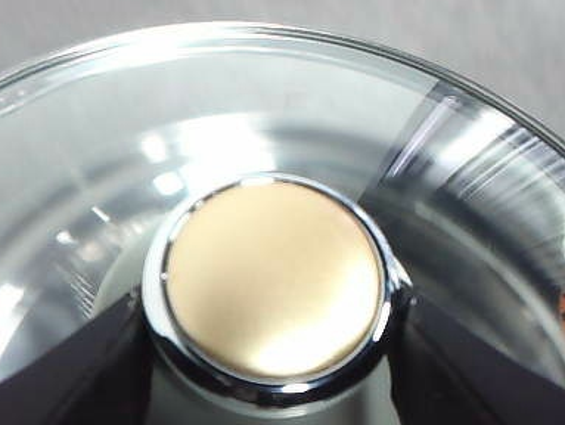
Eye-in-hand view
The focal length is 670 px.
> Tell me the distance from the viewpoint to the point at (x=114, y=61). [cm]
21.3
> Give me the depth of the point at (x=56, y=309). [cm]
18.9
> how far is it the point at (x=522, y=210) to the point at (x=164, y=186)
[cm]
10.7
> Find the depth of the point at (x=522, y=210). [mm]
197
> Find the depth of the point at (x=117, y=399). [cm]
10.4
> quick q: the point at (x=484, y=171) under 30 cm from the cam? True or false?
true
